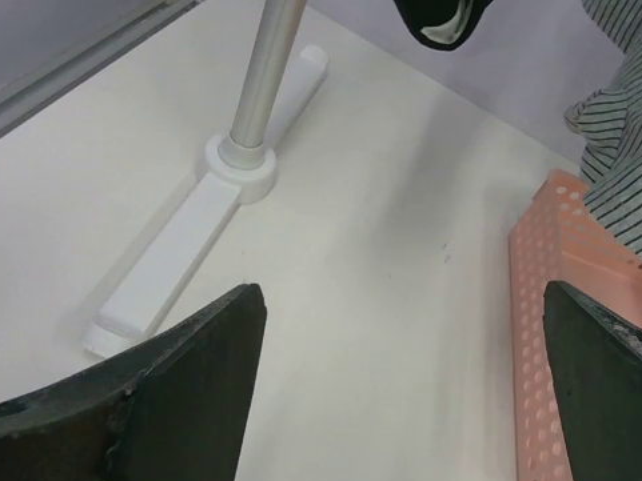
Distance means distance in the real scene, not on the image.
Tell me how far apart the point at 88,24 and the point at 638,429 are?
608mm

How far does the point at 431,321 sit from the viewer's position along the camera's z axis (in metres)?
0.455

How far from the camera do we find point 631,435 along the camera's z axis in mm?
85

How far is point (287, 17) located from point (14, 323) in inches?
9.52

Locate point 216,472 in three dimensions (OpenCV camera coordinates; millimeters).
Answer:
(-19, 45, 117)

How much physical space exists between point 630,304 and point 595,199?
32.3 cm

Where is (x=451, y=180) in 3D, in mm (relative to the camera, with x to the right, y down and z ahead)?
(133, -61, 569)

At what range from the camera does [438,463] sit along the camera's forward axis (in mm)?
387

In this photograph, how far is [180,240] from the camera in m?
0.412

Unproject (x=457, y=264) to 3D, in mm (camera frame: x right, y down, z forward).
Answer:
(122, 21, 501)

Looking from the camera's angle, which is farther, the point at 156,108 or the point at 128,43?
the point at 128,43

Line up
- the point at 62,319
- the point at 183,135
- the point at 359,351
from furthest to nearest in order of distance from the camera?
the point at 183,135
the point at 359,351
the point at 62,319

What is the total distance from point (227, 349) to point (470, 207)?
464 mm

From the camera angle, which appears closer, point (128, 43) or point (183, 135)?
point (183, 135)

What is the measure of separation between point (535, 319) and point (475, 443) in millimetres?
106

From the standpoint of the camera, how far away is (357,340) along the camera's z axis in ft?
1.391

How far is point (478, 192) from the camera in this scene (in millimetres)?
571

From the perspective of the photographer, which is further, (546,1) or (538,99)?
(538,99)

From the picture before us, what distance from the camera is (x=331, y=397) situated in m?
0.392

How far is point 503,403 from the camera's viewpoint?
42.9 centimetres

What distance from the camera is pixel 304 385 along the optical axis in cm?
39.2

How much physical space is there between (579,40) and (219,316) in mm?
588

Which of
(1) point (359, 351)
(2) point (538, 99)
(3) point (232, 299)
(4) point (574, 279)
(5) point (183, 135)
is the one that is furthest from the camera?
(2) point (538, 99)
